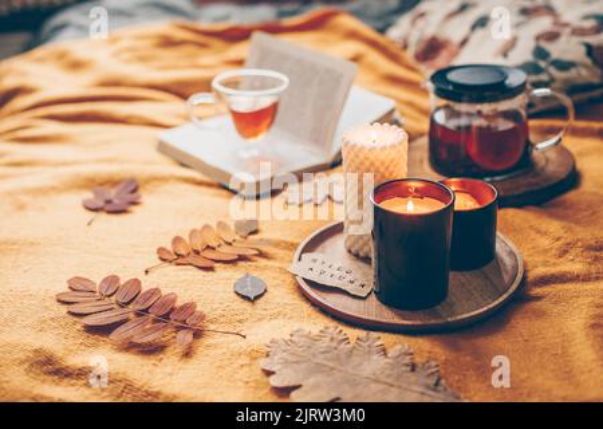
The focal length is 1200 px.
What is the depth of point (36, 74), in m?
1.753
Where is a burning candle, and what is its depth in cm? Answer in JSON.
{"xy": [367, 173], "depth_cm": 120.4}
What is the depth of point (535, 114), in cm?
156.8
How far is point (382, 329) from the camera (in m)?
1.142
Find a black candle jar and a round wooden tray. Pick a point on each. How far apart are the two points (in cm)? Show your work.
Black candle jar: at (412, 246), depth ≈ 111.5 cm
Round wooden tray: at (442, 317), depth ≈ 114.0 cm
Offset in the image plane ≈ 7.5 cm
Depth offset = 114.0 − 111.5 = 2.5 cm
Total distance = √(offset in the image plane² + depth offset²) = √(7.5² + 2.5²) = 7.9 cm
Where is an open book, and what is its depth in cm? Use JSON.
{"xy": [292, 125], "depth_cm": 151.1}
